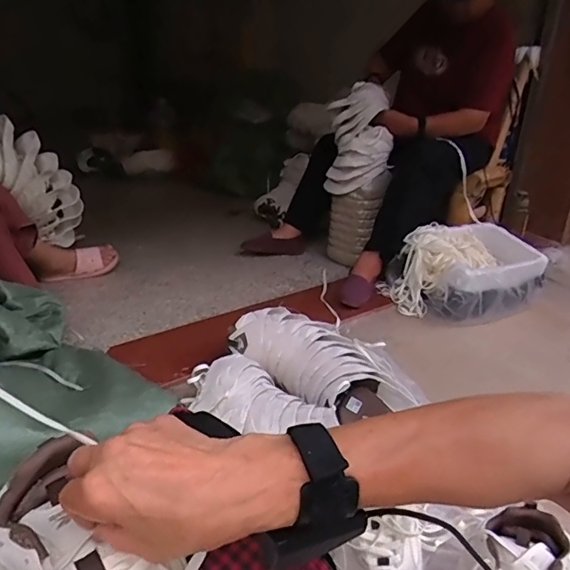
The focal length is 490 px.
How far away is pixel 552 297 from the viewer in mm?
1548

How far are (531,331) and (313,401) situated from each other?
76.4cm

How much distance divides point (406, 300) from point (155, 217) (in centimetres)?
131.0

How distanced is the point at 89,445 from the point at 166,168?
2.452m

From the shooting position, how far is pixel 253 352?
1038 millimetres

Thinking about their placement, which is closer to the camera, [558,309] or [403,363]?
[403,363]

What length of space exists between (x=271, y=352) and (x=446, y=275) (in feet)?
1.946

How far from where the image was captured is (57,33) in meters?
2.242

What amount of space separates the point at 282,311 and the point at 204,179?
1.502 meters

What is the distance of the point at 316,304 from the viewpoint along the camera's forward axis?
1.395 metres

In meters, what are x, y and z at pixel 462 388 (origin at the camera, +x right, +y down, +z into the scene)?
(0.443, 0.259, 1.220)

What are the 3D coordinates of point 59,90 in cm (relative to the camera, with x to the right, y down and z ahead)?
(-111.4, -96.2, 241.8)

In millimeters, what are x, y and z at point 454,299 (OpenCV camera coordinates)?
(465, 39, 1341)

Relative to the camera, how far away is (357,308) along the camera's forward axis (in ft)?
4.395

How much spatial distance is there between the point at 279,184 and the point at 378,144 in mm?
640

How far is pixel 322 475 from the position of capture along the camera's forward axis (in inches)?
10.92

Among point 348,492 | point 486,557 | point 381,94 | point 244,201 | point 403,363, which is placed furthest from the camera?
point 244,201

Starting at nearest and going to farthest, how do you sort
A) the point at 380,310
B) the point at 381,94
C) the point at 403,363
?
the point at 403,363 → the point at 380,310 → the point at 381,94

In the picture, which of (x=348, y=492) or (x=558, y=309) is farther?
(x=558, y=309)

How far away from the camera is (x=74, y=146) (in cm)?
260.3

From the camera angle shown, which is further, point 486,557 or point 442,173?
point 442,173

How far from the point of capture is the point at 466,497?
11.63 inches

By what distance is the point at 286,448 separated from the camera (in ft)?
0.991
